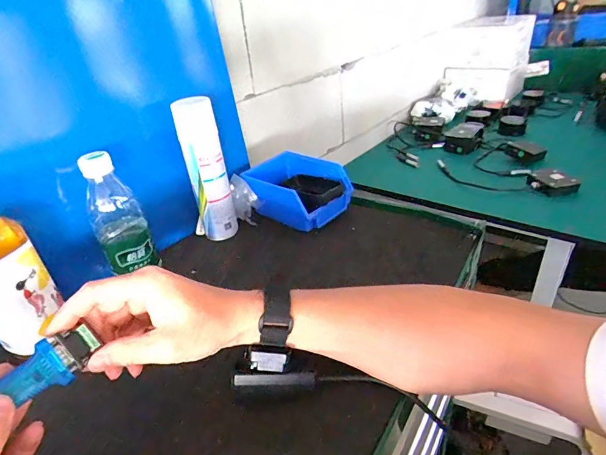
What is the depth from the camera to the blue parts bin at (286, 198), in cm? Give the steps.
Opposite edges: (257, 212), (345, 169)
Physical size across the line of sight ≈ 15.1 cm
Size in the image = √((345 − 257)² + (212 − 169)²) = 98 px
Focal length ≈ 380 px
Distance from the camera = focal length × physical size / size in the image = 380 × 15.1 / 98 = 58.6 cm
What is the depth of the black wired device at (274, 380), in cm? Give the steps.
Opposite edges: (232, 381), (316, 379)
Physical size across the line of sight ≈ 6.9 cm
Size in the image = √((316 − 232)² + (381 − 379)²) = 84 px
Distance from the camera = focal length × physical size / size in the image = 380 × 6.9 / 84 = 31.2 cm
